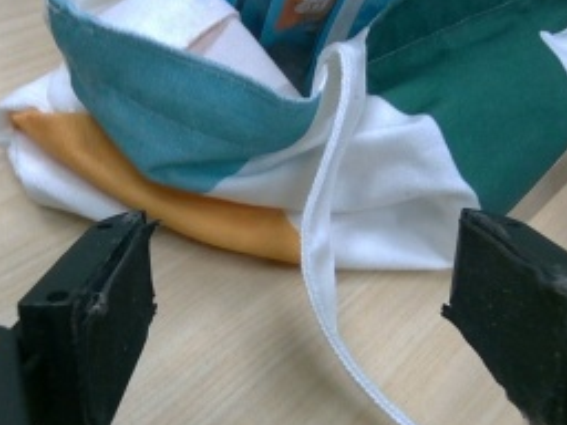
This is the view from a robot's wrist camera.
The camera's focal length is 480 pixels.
- Note to self: check how much farther point (413, 14) is from the camera than point (193, 120). I need it in m.
= 0.063
- Tell me the distance between the camera and point (149, 60). I need it in m.
= 0.143
- What depth does the camera see point (297, 381) at in m?
= 0.164
